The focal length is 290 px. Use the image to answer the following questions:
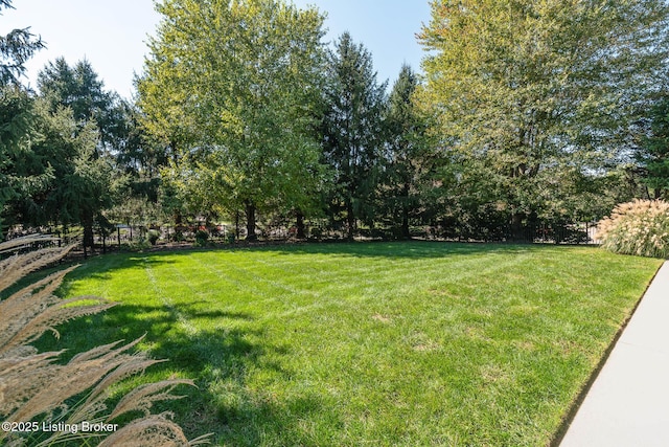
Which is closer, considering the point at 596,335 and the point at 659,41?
the point at 596,335

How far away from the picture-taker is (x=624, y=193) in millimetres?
16562

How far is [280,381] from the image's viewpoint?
2.56 m

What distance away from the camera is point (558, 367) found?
8.79ft

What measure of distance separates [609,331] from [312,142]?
38.9 feet

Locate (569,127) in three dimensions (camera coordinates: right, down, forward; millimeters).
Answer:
(9312, -3816, 11688)

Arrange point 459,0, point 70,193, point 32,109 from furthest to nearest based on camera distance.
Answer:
point 459,0, point 70,193, point 32,109

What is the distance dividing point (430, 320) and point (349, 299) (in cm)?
130

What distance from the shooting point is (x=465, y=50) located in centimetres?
1441

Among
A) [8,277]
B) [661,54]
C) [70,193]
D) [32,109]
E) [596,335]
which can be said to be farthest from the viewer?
[661,54]

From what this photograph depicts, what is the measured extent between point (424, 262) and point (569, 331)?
4287 millimetres

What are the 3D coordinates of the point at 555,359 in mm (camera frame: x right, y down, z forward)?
(2111, 1298, 2812)

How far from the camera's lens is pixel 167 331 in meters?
3.61

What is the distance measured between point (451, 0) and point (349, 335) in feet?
60.0

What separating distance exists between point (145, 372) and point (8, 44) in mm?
9181

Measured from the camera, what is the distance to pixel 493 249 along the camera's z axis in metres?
9.98

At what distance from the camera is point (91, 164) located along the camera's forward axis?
1035 centimetres

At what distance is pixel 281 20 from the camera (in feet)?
43.7

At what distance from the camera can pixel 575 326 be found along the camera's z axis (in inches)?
137

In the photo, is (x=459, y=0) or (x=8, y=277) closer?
(x=8, y=277)

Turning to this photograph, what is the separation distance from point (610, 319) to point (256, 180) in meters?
11.1

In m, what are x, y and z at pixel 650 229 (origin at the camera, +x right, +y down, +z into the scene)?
(8.49, 0.17, 7.91)

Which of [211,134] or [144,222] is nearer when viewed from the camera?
[211,134]
